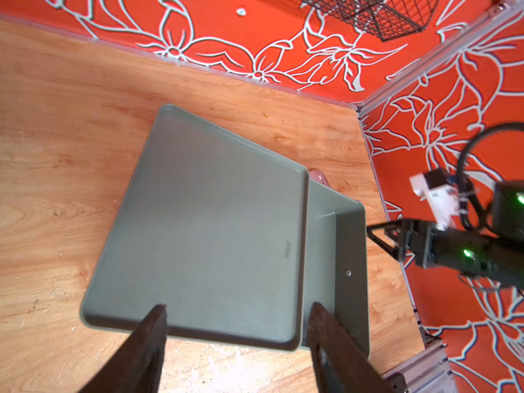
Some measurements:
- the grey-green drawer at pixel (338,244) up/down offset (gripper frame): Down by 152 millimetres
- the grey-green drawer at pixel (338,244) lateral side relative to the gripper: Right
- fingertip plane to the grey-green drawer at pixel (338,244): 226 millimetres
